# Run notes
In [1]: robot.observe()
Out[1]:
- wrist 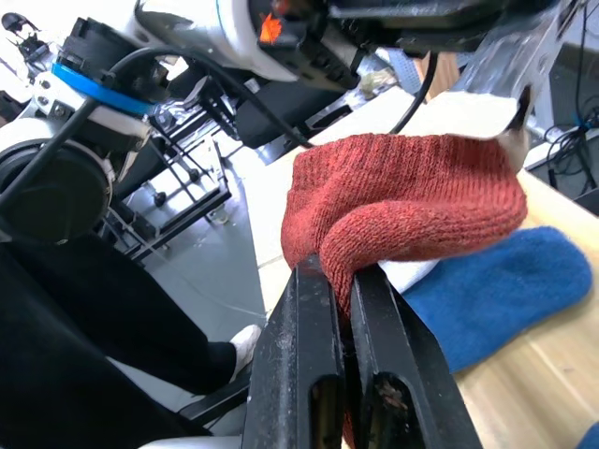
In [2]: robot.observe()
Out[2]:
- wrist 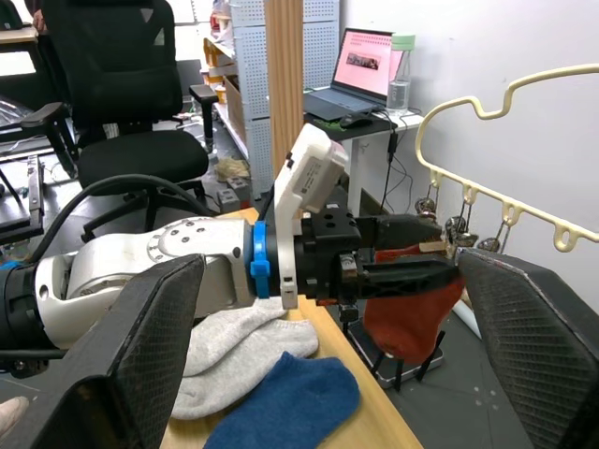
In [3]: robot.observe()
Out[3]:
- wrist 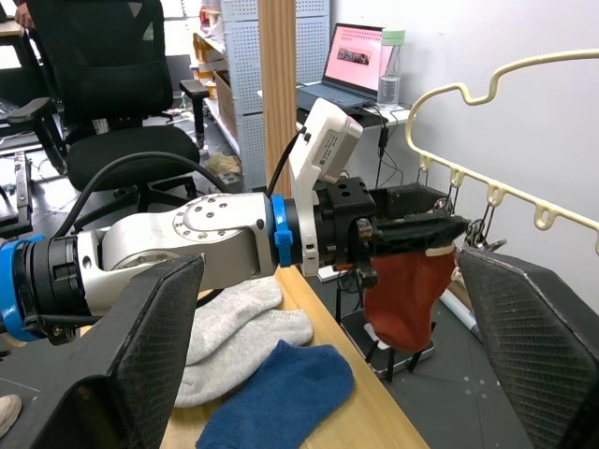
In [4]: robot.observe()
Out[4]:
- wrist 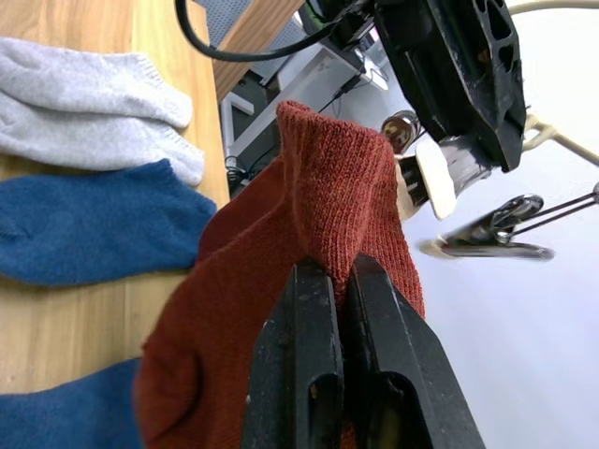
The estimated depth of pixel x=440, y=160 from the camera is 13.6 centimeters.
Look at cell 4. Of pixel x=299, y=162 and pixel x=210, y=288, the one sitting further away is pixel x=210, y=288.
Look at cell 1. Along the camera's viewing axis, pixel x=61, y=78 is 21.7 centimeters out.
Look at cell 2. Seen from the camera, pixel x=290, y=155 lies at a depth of 21.7 centimeters.
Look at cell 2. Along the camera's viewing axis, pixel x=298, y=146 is 20.9 centimeters out.
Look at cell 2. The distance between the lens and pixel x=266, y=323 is 47.7 centimeters.
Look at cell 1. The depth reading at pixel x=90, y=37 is 21.3 centimeters.
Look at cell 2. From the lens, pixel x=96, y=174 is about 125.2 centimeters away.
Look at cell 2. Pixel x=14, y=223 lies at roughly 149.9 centimeters from the camera.
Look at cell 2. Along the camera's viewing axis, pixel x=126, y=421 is 6.3 centimeters out.
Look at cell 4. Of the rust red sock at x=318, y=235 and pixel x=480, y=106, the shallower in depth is the rust red sock at x=318, y=235.
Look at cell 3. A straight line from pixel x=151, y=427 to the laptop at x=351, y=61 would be 144.1 centimeters long.
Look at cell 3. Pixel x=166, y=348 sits 7.6 centimeters from the camera.
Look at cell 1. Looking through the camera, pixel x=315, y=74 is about 15.5 centimeters away.
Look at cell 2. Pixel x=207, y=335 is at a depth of 45.4 centimeters.
